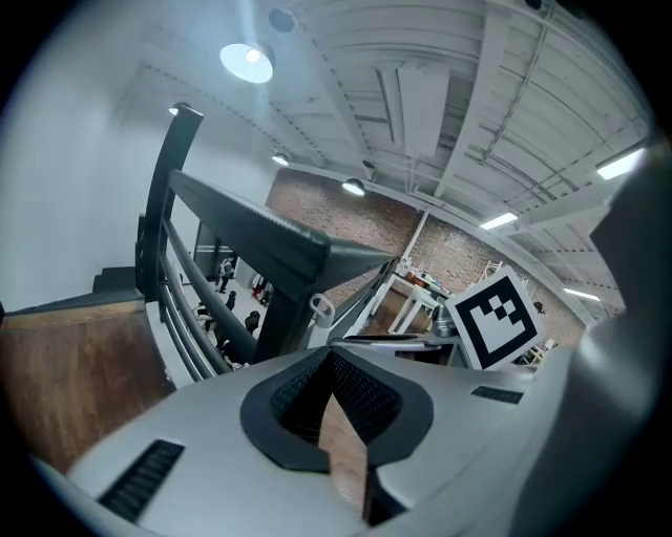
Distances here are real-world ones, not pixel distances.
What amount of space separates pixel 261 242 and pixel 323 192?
552.5 centimetres

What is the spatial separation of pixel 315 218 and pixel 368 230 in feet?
6.042

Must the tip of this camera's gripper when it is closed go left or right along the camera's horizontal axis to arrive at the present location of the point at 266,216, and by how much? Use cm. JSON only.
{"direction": "left", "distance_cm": 8.8}

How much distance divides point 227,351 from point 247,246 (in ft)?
13.184

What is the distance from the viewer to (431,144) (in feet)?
5.750

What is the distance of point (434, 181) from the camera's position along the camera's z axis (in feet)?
10.541

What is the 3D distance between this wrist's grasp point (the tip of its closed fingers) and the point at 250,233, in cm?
16.8

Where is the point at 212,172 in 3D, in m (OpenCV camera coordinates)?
(-3.511, -2.692, 3.581)

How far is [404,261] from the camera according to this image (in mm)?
2224

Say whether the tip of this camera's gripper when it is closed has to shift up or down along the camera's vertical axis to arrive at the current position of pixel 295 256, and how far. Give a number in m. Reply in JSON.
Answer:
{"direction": "up", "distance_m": 0.062}

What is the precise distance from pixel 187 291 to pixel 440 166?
808.3 centimetres

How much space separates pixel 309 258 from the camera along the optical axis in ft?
0.490

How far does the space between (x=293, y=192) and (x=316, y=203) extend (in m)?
1.135

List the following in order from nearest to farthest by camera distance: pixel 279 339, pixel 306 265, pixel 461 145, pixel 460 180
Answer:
pixel 306 265 < pixel 279 339 < pixel 461 145 < pixel 460 180

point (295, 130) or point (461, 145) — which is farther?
point (295, 130)

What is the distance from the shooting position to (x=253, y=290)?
20.286 feet

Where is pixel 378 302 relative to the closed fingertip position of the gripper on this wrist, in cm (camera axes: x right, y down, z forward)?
(74.9, 58.4, 244.8)

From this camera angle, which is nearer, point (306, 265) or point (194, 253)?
point (306, 265)

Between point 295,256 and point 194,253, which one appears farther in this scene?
point 194,253

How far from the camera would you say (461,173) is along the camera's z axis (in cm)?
236.0

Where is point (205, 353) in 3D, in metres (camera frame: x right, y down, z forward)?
(-0.356, 0.250, 0.336)

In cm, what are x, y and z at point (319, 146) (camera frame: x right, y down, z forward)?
(-40.8, -360.1, 416.0)

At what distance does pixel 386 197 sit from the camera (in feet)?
14.380

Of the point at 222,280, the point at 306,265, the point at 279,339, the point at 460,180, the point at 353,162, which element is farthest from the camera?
the point at 222,280

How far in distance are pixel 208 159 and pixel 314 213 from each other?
12.064 feet

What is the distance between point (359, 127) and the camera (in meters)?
2.569

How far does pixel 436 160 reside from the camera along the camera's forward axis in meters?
2.474
